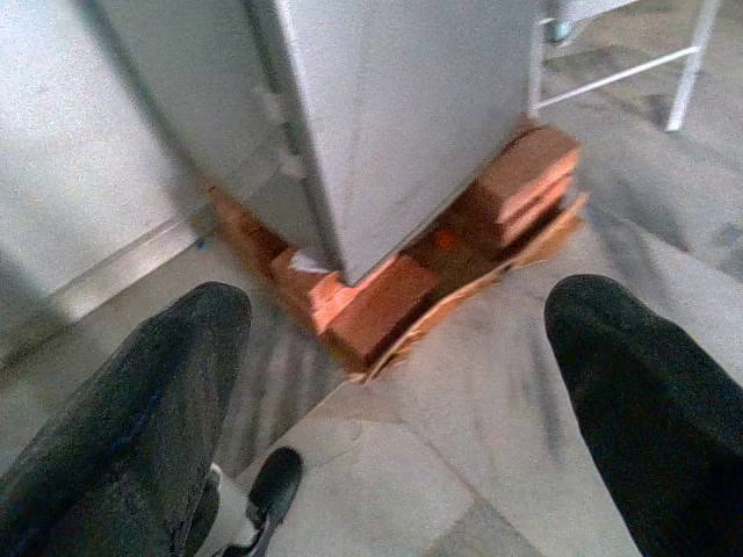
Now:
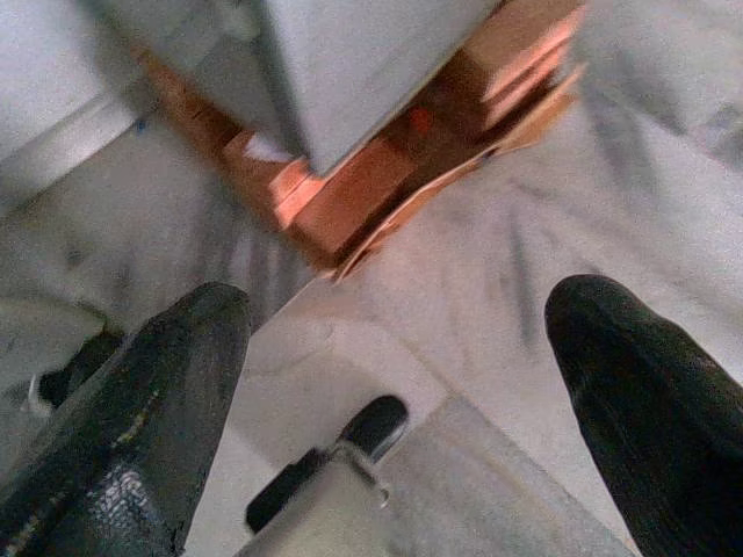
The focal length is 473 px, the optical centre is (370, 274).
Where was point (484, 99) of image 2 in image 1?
[499, 221]
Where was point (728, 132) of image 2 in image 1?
[733, 249]
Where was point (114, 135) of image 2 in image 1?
[177, 252]
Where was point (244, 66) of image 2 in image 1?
[293, 196]
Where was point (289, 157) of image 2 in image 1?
[327, 269]
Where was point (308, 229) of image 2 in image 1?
[341, 334]
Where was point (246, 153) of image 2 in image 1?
[291, 266]
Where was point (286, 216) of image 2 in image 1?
[321, 322]
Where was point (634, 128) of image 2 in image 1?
[641, 245]
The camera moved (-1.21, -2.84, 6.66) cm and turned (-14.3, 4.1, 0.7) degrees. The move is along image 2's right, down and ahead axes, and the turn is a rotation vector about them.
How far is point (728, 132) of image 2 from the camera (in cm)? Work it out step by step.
In image 1: (733, 249)
Lens distortion: small
Without the rotation = (733, 249) rotated by (14.3, -4.1, -0.7) degrees = (696, 127)
Disparity in x = 696 − 728 = -32 px
Pixels from centre = 696 − 370 = 326 px
Depth = (focal length × move right − pixels from centre × move ahead) / disparity = (473 × (-1.21) − 326 × 6.66) / (-32) = (-572.33 − 2171.16) / (-32) = -2743.49 / (-32) = 85.7 cm
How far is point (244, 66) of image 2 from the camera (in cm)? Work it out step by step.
In image 1: (293, 196)
Lens distortion: small
Without the rotation = (293, 196) rotated by (14.3, -4.1, -0.7) degrees = (248, 66)
Disparity in x = 248 − 244 = 4 px, too small to triangulate
Depth by eye ≈ 45.8 cm
